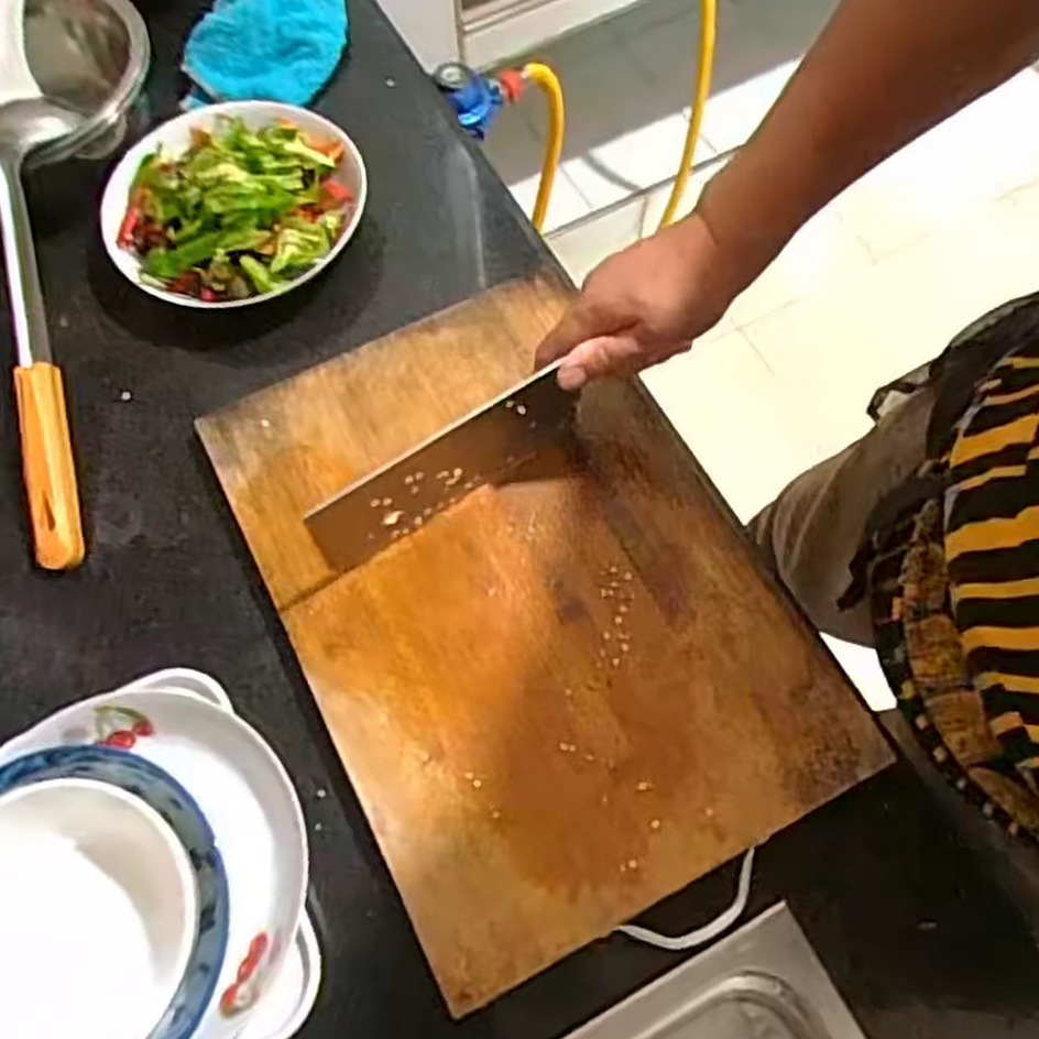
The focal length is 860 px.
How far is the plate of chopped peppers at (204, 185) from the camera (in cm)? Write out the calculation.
Edge pixels: (99, 206), (365, 205)
Physical size: about 18.2 cm
Apparent size = sqrt((365 - 99)^2 + (206 - 205)^2) = 266 px
Distance from the camera = focal length * physical size / apparent size = 860 * 18.2 / 266 = 58.8 cm
